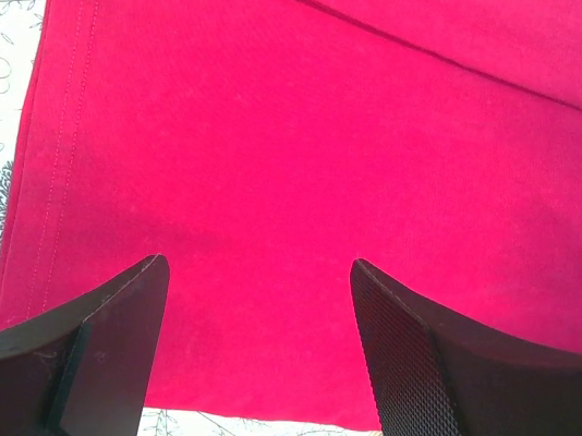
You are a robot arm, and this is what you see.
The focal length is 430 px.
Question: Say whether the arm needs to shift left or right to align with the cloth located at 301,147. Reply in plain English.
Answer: Compared with the jaws, the cloth located at 301,147 is off to the right.

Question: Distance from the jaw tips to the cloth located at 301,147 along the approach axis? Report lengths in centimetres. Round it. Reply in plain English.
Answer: Looking down the gripper's axis, the fingertips are behind the cloth located at 301,147 by 9 cm.

